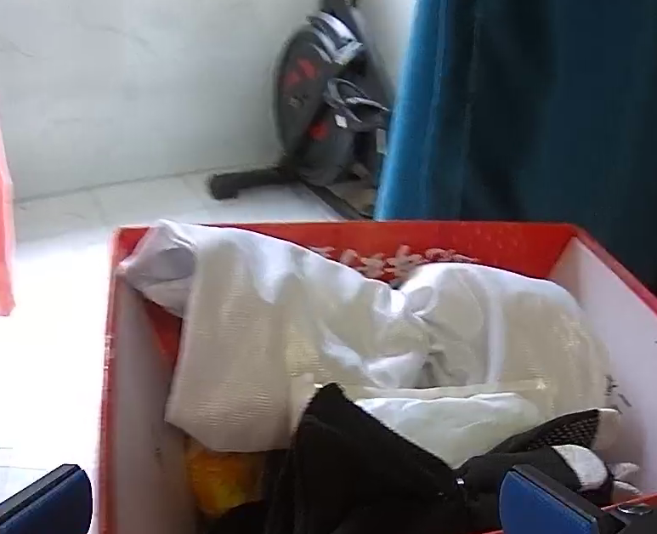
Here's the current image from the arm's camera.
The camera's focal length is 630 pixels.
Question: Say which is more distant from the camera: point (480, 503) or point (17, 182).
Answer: point (17, 182)

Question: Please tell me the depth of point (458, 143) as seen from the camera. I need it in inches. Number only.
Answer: 19.8

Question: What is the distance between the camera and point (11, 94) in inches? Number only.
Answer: 67.3

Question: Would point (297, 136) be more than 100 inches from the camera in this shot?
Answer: No.

